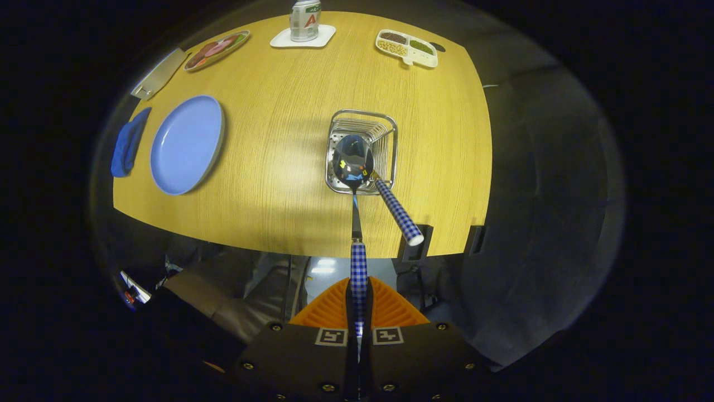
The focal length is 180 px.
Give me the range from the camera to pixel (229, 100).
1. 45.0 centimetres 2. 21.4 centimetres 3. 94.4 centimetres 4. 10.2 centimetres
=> 2. 21.4 centimetres
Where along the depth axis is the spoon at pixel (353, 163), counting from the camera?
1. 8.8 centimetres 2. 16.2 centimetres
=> 2. 16.2 centimetres
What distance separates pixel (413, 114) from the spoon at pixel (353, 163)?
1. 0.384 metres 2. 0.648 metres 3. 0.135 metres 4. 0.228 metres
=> 4. 0.228 metres
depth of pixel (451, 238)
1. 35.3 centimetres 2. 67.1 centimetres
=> 1. 35.3 centimetres
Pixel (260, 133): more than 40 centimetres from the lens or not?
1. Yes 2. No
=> 2. No
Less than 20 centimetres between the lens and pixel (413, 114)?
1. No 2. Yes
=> 1. No
